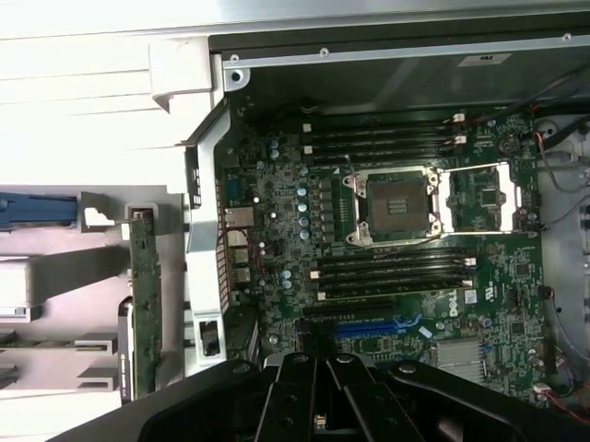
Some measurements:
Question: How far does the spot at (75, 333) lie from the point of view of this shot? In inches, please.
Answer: 14.3

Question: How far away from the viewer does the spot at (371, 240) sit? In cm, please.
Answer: 35.0

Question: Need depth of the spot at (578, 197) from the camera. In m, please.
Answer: 0.366

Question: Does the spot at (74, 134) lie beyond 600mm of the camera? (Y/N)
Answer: N

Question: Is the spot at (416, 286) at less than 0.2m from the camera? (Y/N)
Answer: N

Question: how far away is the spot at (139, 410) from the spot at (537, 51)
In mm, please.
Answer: 263

